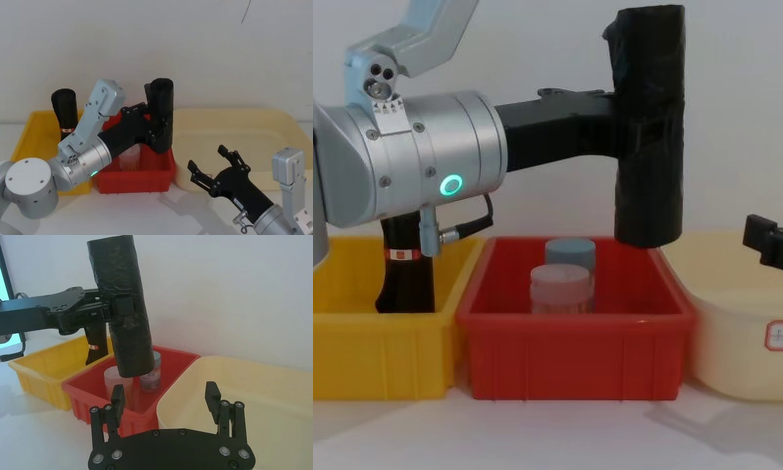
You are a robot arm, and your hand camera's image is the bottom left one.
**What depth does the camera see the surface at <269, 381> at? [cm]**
36.8

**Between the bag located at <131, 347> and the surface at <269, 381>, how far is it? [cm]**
29.1

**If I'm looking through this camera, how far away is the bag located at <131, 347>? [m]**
0.226

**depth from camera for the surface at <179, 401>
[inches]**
13.3

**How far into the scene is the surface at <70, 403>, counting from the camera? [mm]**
368

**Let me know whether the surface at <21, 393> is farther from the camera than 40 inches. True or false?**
false

